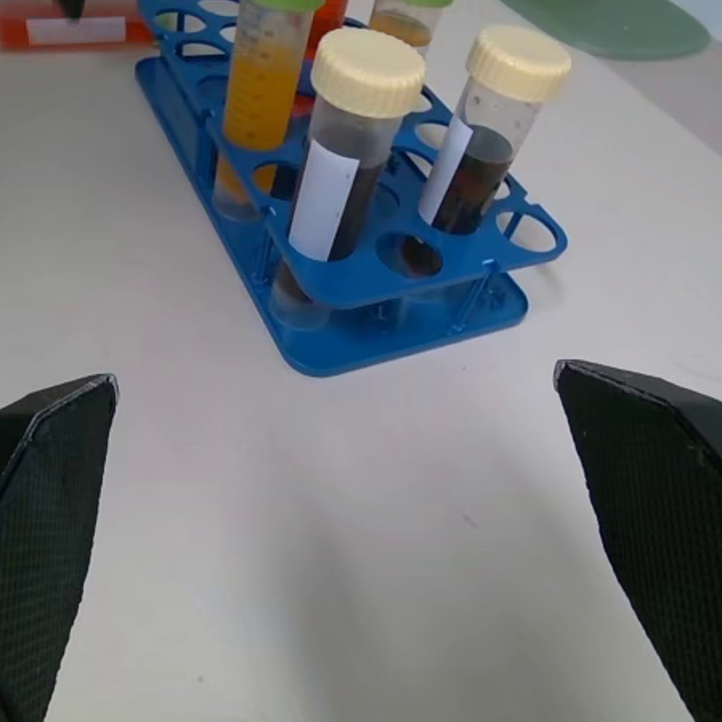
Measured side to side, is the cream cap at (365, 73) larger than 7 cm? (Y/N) N
